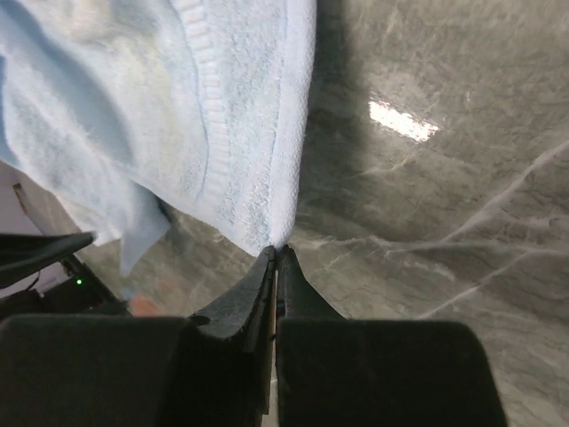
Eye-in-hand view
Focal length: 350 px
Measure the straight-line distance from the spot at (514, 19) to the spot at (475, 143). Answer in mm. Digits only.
36
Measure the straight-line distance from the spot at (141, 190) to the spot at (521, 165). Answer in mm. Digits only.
248
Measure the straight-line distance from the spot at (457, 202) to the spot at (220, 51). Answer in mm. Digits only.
121
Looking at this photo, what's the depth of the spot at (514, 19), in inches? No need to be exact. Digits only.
4
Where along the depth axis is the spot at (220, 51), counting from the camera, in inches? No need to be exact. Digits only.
6
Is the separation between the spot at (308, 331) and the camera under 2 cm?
No
